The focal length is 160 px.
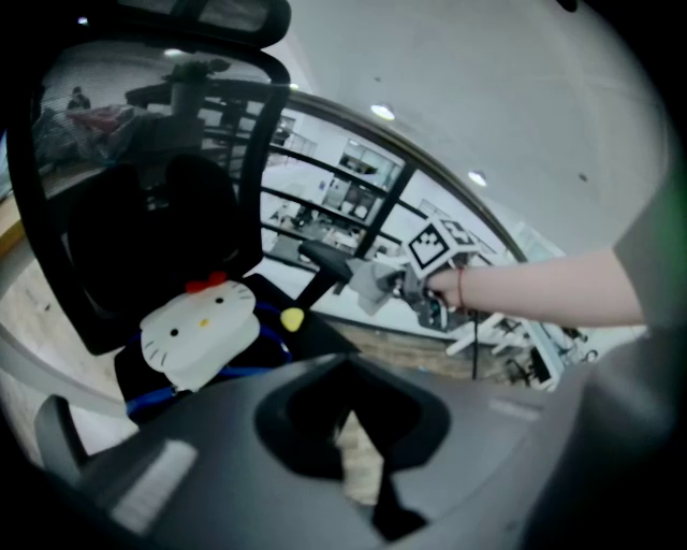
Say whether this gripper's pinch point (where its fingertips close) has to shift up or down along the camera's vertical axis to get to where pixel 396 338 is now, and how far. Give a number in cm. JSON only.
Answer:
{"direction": "down", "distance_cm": 41.7}

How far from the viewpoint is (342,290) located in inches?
40.52

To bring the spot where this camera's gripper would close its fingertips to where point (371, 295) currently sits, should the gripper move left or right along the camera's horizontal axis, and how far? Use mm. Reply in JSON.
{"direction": "right", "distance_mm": 49}

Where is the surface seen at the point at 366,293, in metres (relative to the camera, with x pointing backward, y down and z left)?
(-0.353, 0.040, -0.046)

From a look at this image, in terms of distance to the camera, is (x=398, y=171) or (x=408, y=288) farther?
(x=398, y=171)

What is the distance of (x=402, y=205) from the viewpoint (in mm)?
697

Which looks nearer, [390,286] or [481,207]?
[390,286]

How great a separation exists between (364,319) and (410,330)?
40.5 centimetres

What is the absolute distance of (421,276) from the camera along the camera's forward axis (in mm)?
210

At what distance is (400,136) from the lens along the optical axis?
1.562 ft

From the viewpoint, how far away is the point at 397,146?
501mm

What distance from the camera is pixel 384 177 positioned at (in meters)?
0.63

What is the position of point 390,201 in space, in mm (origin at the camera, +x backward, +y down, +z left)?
(-660, -329, -196)

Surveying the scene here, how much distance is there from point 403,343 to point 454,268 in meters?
1.08

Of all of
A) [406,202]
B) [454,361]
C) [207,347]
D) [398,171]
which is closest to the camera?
[207,347]

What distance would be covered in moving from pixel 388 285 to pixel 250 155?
394 mm

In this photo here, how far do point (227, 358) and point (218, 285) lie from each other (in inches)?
6.11

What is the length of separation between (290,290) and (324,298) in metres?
0.23

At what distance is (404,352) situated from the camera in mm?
1069

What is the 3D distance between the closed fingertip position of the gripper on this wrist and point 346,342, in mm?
341

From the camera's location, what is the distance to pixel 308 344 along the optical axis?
1.228 feet

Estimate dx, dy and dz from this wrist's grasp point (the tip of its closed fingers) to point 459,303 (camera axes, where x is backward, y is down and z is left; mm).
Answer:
(-94, -13, -157)

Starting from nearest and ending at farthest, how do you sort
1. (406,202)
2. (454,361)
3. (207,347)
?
(207,347)
(406,202)
(454,361)

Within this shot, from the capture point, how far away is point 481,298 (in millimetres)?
173

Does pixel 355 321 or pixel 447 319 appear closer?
pixel 447 319

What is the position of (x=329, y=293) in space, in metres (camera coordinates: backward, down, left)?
(-1.029, 0.116, 0.108)

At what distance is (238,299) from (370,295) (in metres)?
0.27
